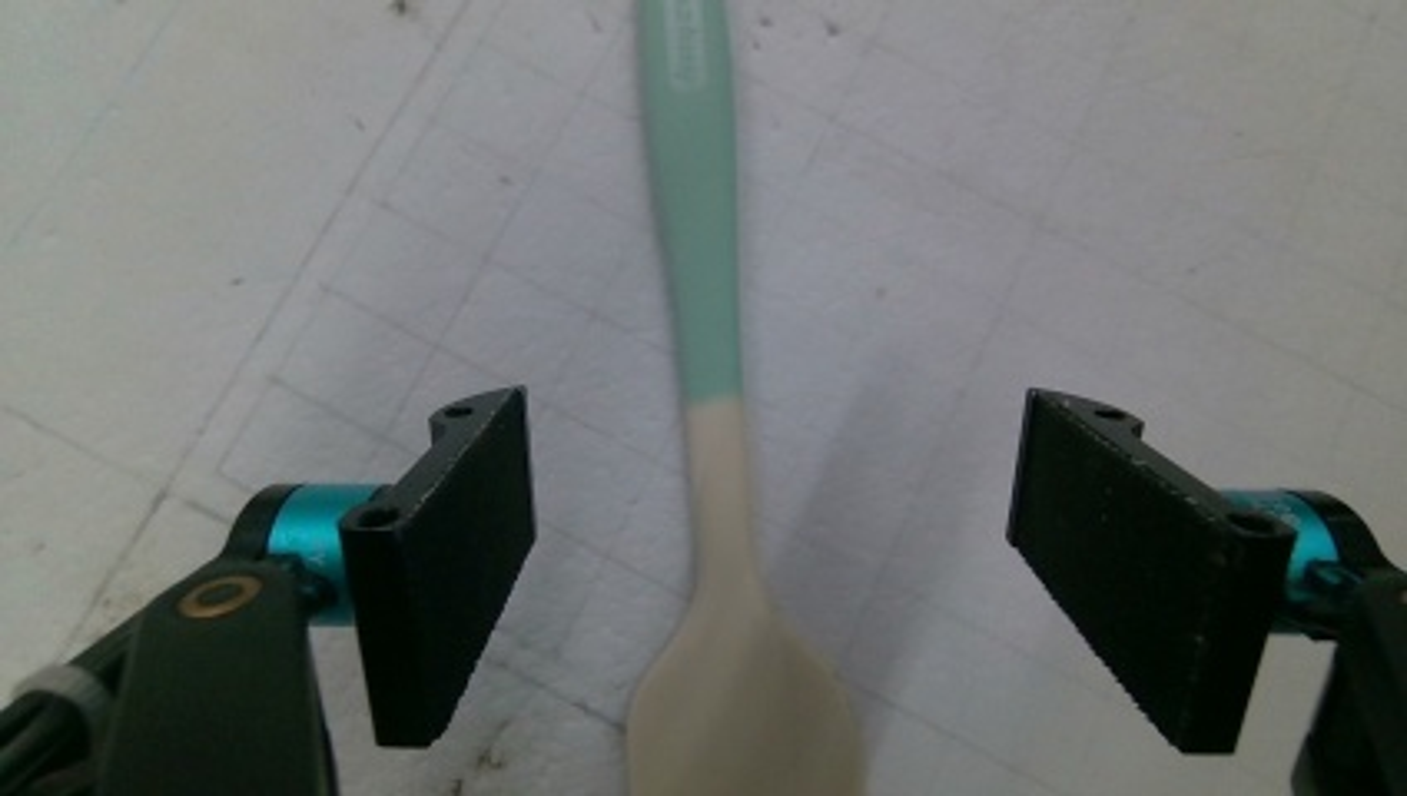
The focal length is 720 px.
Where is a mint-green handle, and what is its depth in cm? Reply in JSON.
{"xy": [685, 61], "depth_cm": 14.7}
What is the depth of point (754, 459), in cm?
13.7
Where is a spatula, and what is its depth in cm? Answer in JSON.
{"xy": [741, 731], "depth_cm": 12.9}
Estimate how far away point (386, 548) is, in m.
0.066
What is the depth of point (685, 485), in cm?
13.6
